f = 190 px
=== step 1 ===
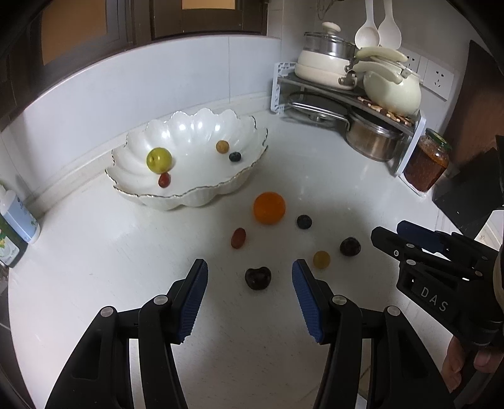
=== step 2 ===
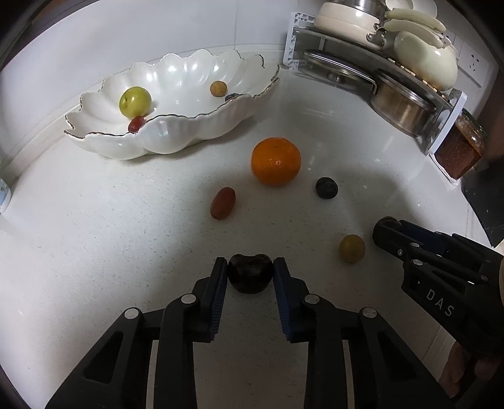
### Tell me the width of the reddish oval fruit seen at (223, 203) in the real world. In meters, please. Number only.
0.017

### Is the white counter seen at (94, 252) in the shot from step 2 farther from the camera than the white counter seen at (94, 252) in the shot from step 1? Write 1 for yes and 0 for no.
0

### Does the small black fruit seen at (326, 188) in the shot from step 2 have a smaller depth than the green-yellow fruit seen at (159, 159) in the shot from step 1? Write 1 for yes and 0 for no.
1

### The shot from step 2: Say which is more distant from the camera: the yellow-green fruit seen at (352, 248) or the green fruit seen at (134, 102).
green fruit

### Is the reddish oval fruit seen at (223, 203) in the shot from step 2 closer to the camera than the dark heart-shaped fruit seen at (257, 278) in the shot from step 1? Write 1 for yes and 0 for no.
1

